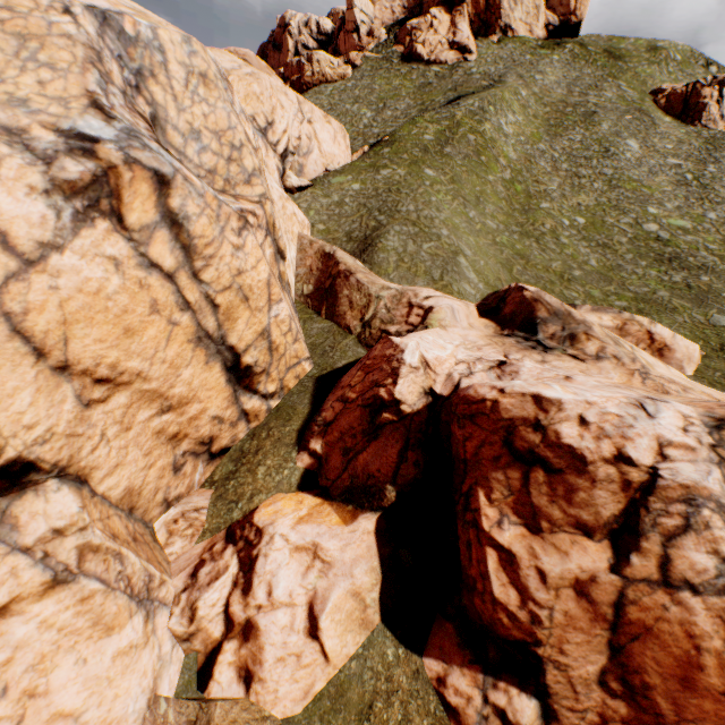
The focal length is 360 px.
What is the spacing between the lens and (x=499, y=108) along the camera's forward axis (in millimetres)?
42719

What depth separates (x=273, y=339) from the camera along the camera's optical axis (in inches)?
640

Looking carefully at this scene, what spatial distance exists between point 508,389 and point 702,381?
16040mm

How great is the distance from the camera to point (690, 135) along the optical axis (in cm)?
4462

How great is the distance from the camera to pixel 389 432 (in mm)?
13695

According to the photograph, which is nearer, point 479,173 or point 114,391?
point 114,391

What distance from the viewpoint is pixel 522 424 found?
10.7 m

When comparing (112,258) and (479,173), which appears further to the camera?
(479,173)

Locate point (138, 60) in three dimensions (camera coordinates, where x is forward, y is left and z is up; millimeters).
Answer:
(11000, 6789, 9161)

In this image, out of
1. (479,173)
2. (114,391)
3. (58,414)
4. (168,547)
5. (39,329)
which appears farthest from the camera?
(479,173)

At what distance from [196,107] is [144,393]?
1004 centimetres

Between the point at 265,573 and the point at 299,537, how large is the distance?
143 cm

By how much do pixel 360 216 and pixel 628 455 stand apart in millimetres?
24011

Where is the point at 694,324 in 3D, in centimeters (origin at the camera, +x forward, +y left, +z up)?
(2303, -2112, 241)

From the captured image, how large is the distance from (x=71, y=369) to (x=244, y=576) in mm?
7875

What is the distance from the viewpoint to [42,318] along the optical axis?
325 inches

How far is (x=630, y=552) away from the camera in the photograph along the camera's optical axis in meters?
9.10

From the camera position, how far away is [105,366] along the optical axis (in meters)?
9.91

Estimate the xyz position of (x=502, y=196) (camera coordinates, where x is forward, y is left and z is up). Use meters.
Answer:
(34.16, -13.18, 15.64)

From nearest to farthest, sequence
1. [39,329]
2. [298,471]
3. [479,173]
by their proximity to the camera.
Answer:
[39,329] < [298,471] < [479,173]

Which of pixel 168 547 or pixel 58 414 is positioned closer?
pixel 58 414

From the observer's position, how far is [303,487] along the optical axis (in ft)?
48.2

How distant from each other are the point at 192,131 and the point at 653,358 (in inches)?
951
